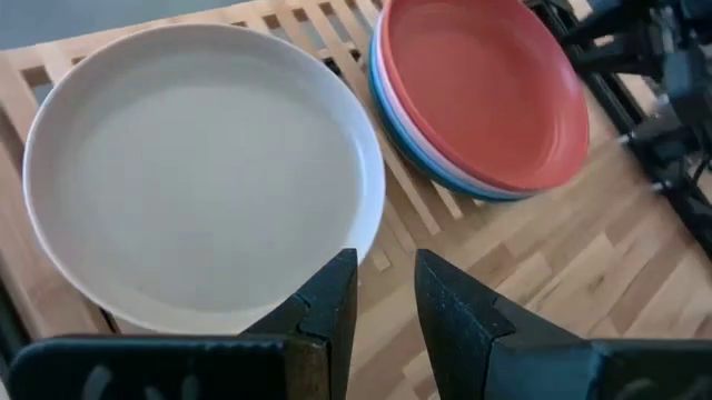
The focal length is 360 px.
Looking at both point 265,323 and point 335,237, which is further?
point 335,237

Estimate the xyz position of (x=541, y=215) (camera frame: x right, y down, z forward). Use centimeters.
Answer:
(28.4, 1.8, 55.7)

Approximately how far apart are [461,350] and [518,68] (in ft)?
1.068

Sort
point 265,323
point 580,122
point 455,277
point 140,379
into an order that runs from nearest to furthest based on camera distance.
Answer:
point 140,379, point 265,323, point 455,277, point 580,122

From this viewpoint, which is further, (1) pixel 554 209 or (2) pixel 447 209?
(1) pixel 554 209

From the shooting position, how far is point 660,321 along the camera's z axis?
57.6cm

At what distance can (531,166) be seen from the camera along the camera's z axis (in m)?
0.292

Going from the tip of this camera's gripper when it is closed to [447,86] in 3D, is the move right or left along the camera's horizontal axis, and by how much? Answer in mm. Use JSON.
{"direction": "right", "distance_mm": 63}

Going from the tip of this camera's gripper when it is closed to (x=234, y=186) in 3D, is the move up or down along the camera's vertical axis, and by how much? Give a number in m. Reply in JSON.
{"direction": "up", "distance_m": 0.030}

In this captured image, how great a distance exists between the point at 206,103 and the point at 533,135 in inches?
10.32

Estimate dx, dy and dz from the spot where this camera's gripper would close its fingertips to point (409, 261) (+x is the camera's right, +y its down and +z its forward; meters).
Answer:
(0.055, 0.054, 0.345)

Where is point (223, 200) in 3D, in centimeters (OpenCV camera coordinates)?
(-8.4, -0.2, 22.4)

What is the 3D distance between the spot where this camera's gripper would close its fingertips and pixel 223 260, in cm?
13.5

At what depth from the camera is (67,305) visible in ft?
0.629

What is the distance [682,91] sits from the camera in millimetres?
251

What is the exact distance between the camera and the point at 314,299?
0.233 ft

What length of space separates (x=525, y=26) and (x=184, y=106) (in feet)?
0.979

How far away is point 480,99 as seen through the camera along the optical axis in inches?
12.00

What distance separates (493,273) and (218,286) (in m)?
0.395

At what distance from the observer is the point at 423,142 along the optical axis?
248mm

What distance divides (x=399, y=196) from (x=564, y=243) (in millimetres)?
285

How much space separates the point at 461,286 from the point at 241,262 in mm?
163

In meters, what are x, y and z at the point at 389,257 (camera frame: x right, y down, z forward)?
(0.039, 0.067, 0.448)

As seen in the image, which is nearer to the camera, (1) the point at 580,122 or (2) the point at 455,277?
(2) the point at 455,277

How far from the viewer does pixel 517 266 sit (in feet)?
1.677

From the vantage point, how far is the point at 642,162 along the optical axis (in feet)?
2.227

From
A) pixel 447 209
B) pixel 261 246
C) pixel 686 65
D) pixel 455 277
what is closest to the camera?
pixel 455 277
